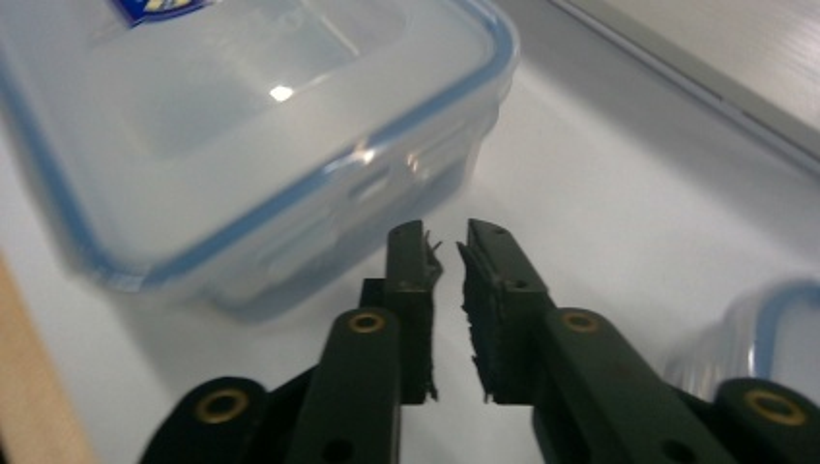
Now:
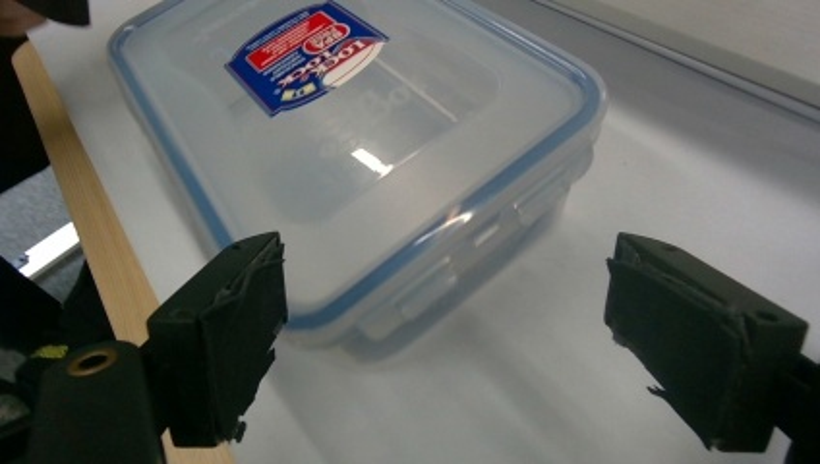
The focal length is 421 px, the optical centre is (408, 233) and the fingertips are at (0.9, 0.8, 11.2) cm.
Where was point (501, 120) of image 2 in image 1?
[407, 63]
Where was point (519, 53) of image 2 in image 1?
out of view
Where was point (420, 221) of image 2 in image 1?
[298, 167]
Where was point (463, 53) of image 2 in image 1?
out of view
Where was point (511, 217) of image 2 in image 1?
[403, 172]
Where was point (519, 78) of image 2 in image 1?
[432, 19]
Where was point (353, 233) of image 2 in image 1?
[218, 175]
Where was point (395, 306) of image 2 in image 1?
[261, 262]
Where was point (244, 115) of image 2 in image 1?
[97, 23]
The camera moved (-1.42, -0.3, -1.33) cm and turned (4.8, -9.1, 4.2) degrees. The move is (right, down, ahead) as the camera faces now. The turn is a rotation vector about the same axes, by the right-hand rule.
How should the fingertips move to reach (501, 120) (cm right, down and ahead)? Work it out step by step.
Same point in image 1: (407, 63)
Lens distortion: small
Without the rotation = (407, 63) rotated by (-4.8, 9.1, -4.2) degrees = (462, 99)
Parallax in x = 462 − 501 = -39 px
Pixels from centre = 462 − 408 = 54 px
Depth = (focal length × move right − pixels from centre × move ahead) ÷ parallax = (421 × (-1.42) − 54 × (-1.33)) ÷ (-39) = (-597.82 − (-71.82)) ÷ (-39) = -526 ÷ (-39) = 13.5 cm
Right of the camera = (x − centre x) × depth ÷ focal length = (501 − 408) × 13.5 ÷ 421 = 3.0 cm
Down from the camera = (y − centre y) × depth ÷ focal length = (120 − 233) × 13.5 ÷ 421 = -3.6 cm
From the fingertips = (right, down, depth) − fingertips = (3.0, -3.6, 13.5) − (0.9, 0.8, 11.2) = (2.1, -4.4, 2.3) cm
Between the fingers? no
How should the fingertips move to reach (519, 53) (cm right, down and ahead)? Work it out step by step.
Same point in image 1: out of view, so can't triangulate
Depth ≈ 14.1 cm
Right of the camera = (x − centre x) × depth ÷ focal length = (519 − 408) × 14.1 ÷ 421 = 3.7 cm
Down from the camera = (y − centre y) × depth ÷ focal length = (53 − 233) × 14.1 ÷ 421 = -6.0 cm
From the fingertips = (right, down, depth) − fingertips = (3.7, -6.0, 14.1) − (0.9, 0.8, 11.2) = (2.8, -6.8, 2.9) cm
Between the fingers? no
